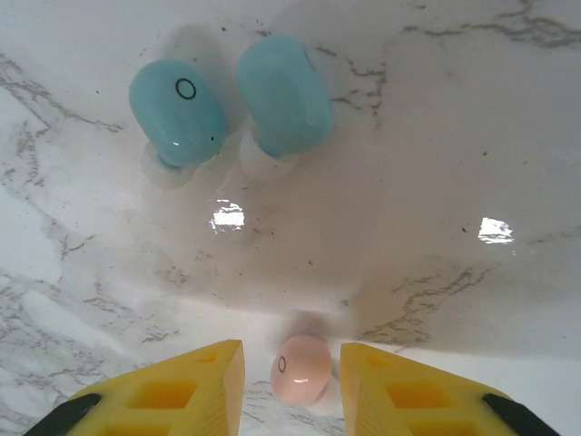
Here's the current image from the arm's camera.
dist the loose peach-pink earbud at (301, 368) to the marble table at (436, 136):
6.7cm
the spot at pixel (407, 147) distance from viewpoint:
7.3cm
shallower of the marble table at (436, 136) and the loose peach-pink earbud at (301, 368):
the marble table
